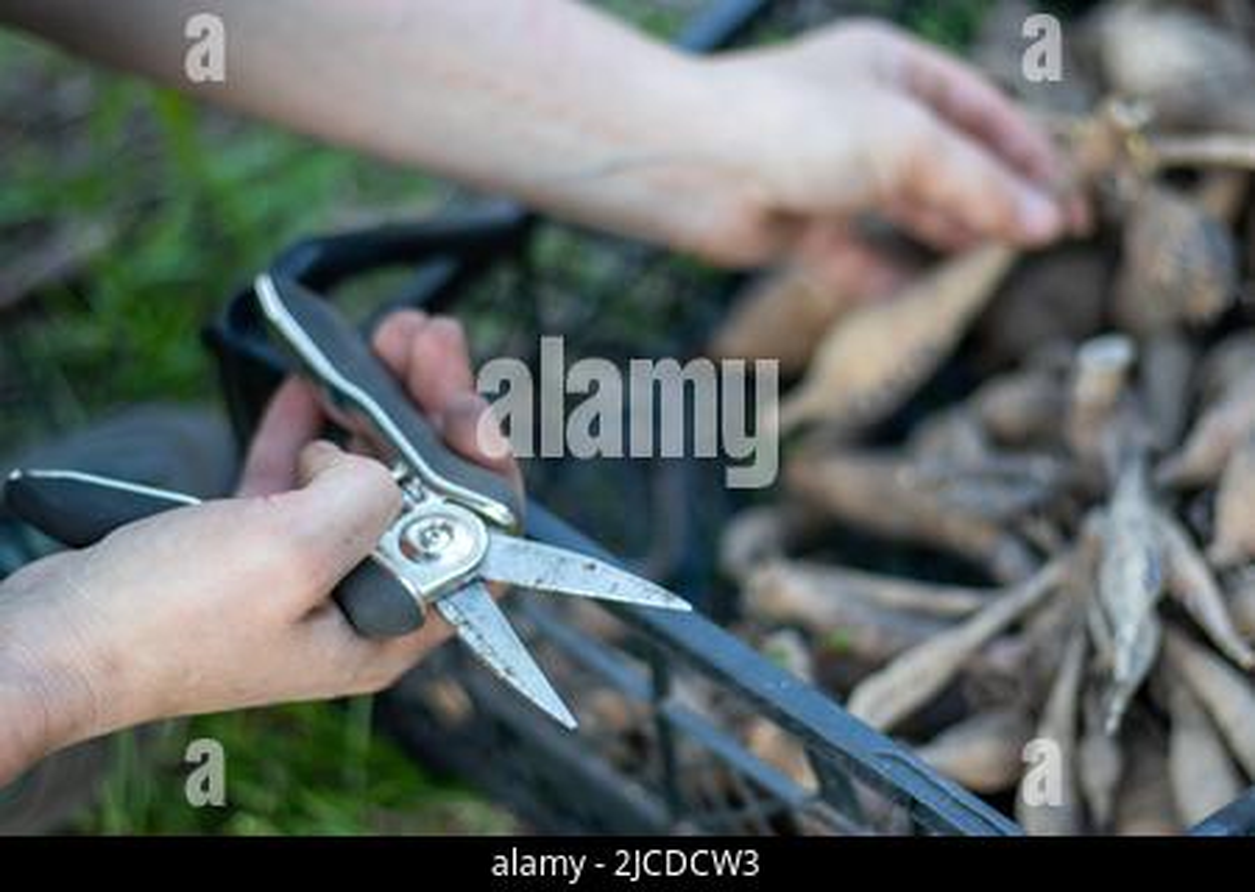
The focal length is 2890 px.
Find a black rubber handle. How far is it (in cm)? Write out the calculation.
Location: (372, 388)
Endpoints: (269, 280), (520, 519)
Apparent size = √((520 − 269)² + (519 − 280)²) = 347 px
Real size ≈ 10.7 cm
Distance from the camera = focal length × real size / apparent size = 2890 × 10.7 / 347 = 89.1 cm
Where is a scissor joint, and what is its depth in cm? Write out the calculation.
Location: (433, 547)
Endpoints: (389, 567), (483, 525)
Apparent size = √((483 − 389)² + (567 − 525)²) = 103 px
Real size ≈ 3.0 cm
Distance from the camera = focal length × real size / apparent size = 2890 × 3.0 / 103 = 84.2 cm
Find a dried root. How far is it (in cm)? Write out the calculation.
Location: (893, 344)
Endpoints: (782, 427), (1010, 249)
Apparent size = √((1010 − 782)² + (427 − 249)²) = 289 px
Real size ≈ 10.8 cm
Distance from the camera = focal length × real size / apparent size = 2890 × 10.8 / 289 = 108.0 cm
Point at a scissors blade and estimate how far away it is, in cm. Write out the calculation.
Location: (570, 572)
Endpoints: (486, 553), (690, 606)
Apparent size = √((690 − 486)² + (606 − 553)²) = 211 px
Real size ≈ 6.1 cm
Distance from the camera = focal length × real size / apparent size = 2890 × 6.1 / 211 = 83.5 cm
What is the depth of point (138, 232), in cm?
133.1
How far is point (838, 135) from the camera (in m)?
1.04
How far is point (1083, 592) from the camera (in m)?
0.94
